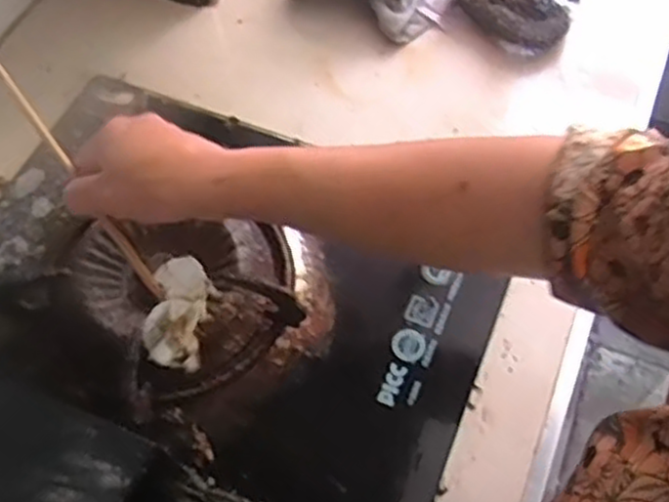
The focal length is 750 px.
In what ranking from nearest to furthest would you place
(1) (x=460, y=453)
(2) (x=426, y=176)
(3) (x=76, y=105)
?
1. (2) (x=426, y=176)
2. (1) (x=460, y=453)
3. (3) (x=76, y=105)

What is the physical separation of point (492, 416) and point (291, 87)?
13.51 inches

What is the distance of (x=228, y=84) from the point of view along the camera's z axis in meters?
0.686

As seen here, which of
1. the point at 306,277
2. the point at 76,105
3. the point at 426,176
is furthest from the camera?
the point at 76,105

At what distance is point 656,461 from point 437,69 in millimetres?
483

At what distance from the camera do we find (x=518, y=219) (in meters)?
0.381

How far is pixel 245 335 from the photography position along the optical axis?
1.776 feet

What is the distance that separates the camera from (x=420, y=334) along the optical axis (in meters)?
0.550

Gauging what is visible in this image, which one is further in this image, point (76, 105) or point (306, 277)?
point (76, 105)

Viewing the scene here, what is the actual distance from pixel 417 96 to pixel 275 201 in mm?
310

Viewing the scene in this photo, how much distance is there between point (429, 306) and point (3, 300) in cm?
29.9

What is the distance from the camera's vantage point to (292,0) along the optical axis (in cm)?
73.4

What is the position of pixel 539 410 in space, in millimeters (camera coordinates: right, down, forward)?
(146, 113, 526)

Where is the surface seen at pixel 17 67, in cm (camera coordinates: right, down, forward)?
(-29.3, -17.1, 70.3)

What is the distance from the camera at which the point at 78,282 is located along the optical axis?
53.5cm

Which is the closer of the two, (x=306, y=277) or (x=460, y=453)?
(x=460, y=453)

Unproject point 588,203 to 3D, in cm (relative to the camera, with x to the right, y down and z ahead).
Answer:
(12.0, -2.3, 34.6)

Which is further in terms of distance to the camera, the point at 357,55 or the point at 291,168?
the point at 357,55

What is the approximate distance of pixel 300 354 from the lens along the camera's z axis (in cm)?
54.0

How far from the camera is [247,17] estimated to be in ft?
2.412

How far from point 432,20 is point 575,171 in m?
0.400

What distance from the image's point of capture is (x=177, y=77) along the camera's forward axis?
69.6 cm

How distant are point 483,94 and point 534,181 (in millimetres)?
320
